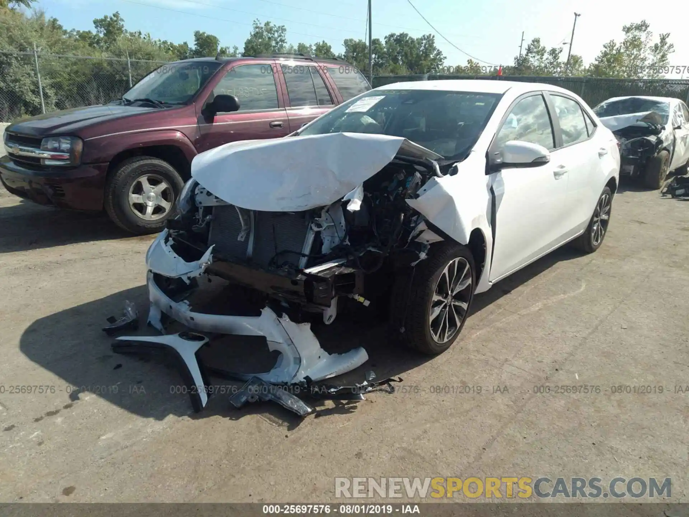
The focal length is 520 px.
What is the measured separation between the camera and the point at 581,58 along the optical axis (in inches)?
2083

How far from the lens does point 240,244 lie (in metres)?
3.47

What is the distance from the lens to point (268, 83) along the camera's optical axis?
6.95 meters

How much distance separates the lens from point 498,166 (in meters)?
3.73

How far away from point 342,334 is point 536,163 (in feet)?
6.15

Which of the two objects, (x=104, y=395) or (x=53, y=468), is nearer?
(x=53, y=468)

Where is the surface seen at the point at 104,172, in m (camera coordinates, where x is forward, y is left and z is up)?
(5.64, 2.59, 0.93)

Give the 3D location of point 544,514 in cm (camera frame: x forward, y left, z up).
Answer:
(239, -92, -117)

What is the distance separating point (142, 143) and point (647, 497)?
554 cm

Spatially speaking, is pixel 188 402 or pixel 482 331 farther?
pixel 482 331

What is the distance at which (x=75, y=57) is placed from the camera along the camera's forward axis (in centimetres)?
1389

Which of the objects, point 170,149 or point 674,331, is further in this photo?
point 170,149

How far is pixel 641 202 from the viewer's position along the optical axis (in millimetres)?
8969

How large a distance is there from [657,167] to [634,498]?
30.0ft

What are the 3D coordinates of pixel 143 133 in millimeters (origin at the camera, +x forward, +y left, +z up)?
(5828, 2250, 1403)

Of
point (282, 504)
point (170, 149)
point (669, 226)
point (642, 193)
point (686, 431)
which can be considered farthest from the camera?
point (642, 193)

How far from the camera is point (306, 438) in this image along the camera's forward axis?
2.78 meters

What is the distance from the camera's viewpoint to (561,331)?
413cm

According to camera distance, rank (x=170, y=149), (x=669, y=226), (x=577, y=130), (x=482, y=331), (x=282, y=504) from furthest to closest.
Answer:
1. (x=669, y=226)
2. (x=170, y=149)
3. (x=577, y=130)
4. (x=482, y=331)
5. (x=282, y=504)

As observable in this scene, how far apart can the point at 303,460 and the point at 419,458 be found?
59 cm

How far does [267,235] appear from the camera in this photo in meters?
3.37

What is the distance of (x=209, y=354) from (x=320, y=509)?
1.54m

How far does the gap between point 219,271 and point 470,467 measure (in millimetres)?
1838
